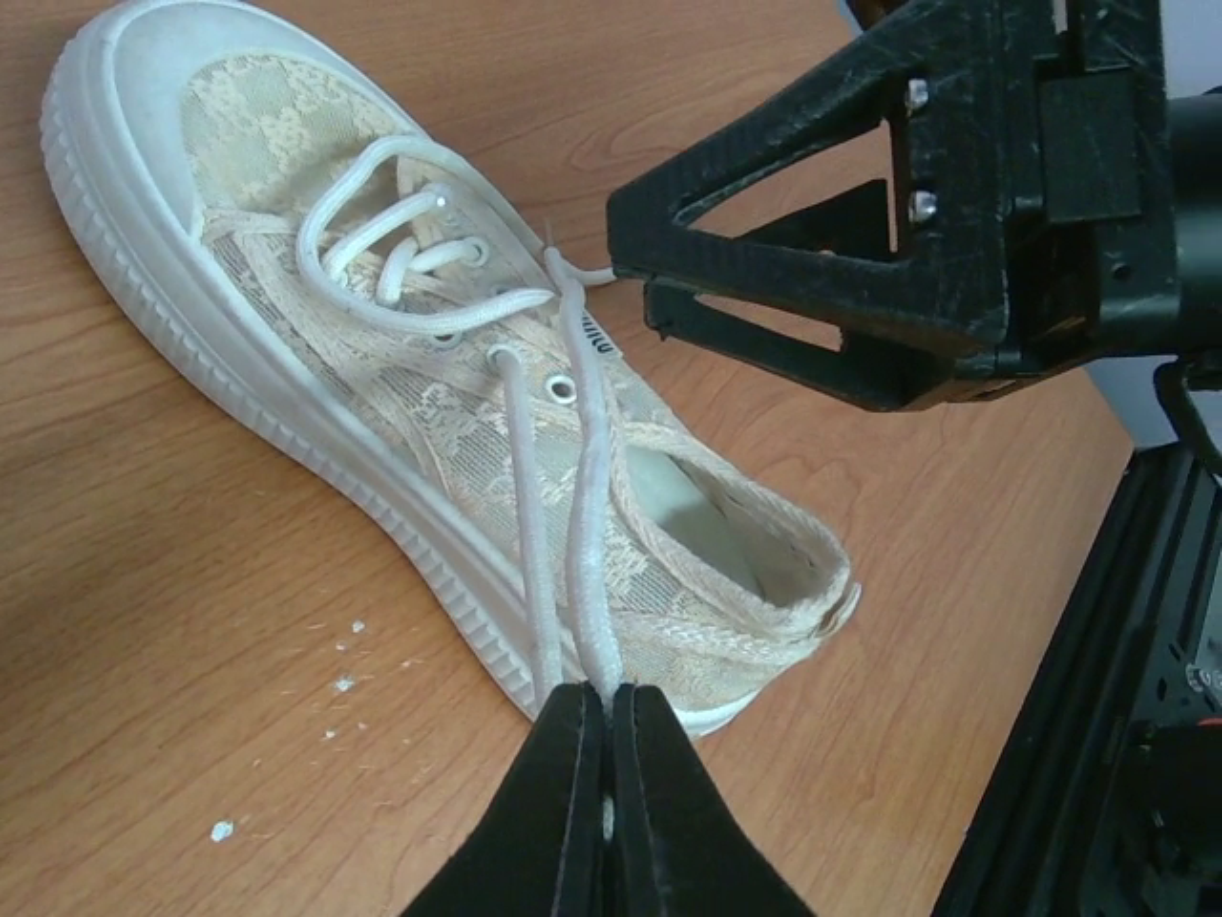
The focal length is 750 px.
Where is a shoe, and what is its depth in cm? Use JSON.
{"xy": [316, 258], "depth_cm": 17.2}
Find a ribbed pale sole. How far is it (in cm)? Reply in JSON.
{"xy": [86, 218], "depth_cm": 18.1}
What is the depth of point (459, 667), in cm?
21.3
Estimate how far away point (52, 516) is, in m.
0.175
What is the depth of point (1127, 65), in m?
0.128
